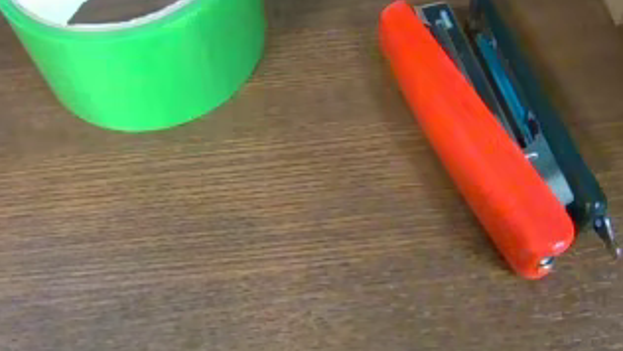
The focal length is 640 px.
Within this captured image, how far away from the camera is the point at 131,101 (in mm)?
211

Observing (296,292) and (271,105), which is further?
(271,105)

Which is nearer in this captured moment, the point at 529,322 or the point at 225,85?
the point at 529,322

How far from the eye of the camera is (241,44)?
21.9cm

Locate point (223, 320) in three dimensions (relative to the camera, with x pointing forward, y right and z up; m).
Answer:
(0.195, -0.027, -0.044)

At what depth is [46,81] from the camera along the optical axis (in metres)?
0.240

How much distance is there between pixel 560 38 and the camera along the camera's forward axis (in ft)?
0.795

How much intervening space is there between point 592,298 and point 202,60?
0.140m

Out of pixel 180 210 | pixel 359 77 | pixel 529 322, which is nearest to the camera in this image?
pixel 529 322

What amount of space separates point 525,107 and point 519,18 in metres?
0.053

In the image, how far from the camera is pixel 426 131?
0.214m

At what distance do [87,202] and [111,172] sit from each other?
0.043 ft

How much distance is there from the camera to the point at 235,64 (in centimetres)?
22.3

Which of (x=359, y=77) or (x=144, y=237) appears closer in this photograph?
(x=144, y=237)

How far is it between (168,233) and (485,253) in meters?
0.101

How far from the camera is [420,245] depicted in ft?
0.672

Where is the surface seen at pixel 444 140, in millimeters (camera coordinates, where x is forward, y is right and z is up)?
(204, 41, 11)

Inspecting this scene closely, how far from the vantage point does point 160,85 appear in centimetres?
20.6

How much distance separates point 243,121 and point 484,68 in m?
0.085

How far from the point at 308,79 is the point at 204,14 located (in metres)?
0.057

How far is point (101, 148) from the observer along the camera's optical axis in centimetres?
22.5

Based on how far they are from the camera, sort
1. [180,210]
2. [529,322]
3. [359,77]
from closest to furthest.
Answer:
[529,322] < [180,210] < [359,77]

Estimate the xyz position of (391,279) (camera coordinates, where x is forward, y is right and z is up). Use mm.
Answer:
(200, 24, -32)
